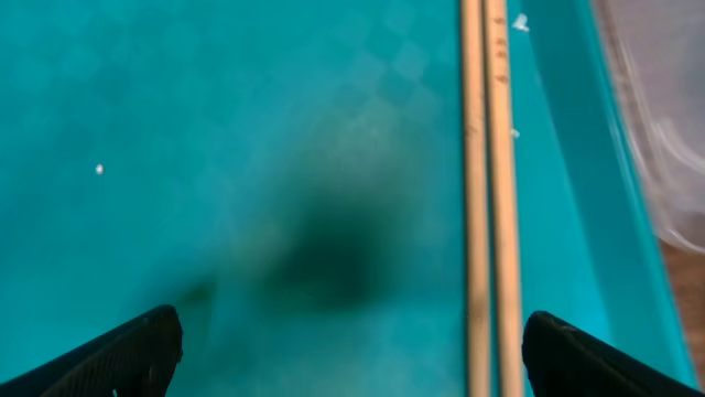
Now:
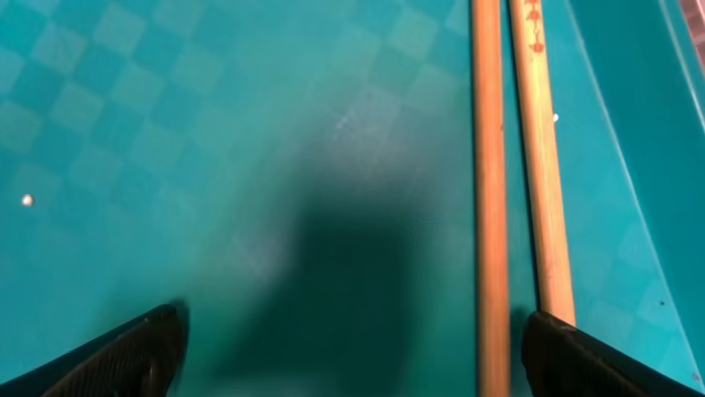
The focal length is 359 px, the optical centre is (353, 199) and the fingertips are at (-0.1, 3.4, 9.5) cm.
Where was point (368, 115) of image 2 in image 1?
[373, 121]
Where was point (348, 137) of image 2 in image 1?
[357, 139]
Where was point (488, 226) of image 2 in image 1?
[473, 214]
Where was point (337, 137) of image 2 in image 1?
[348, 138]
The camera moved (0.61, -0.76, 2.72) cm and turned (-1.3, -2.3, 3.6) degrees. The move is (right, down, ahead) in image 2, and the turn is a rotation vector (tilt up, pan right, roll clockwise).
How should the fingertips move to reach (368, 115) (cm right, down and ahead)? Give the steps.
In image 1: (373, 121)
Lens distortion: small, but the parallax is too slight for a reliable depth
Estimated depth ≈ 10.1 cm
Right of the camera = (x − centre x) × depth ÷ focal length = (368 − 353) × 10.1 ÷ 359 = 0.4 cm
Down from the camera = (y − centre y) × depth ÷ focal length = (115 − 199) × 10.1 ÷ 359 = -2.4 cm
From the fingertips = (right, down, depth) − fingertips = (0.4, -2.4, 10.1) − (-0.1, 3.4, 9.5) = (0.5, -5.8, 0.6) cm
Between the fingers? no
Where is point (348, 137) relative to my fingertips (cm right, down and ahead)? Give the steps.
In image 1: (357, 139)
Lens distortion: small
With the camera's turn undone = (357, 139) rotated by (1.3, 2.3, -3.6) degrees = (367, 130)
Parallax in x = 367 − 348 = 19 px
Pixels from centre = 367 − 353 = 14 px
Depth = (focal length × move right − pixels from centre × move ahead) ÷ parallax = (359 × 0.61 − 14 × 2.72) ÷ 19 = (218.99 − 38.08) ÷ 19 = 180.91 ÷ 19 = 9.5 cm
Right of the camera = (x − centre x) × depth ÷ focal length = (348 − 353) × 9.5 ÷ 359 = -0.1 cm
Down from the camera = (y − centre y) × depth ÷ focal length = (137 − 199) × 9.5 ÷ 359 = -1.6 cm
From the fingertips = (right, down, depth) − fingertips = (-0.1, -1.6, 9.5) − (-0.1, 3.4, 9.5) = (0.0, -5.0, 0.0) cm
Between the fingers? no
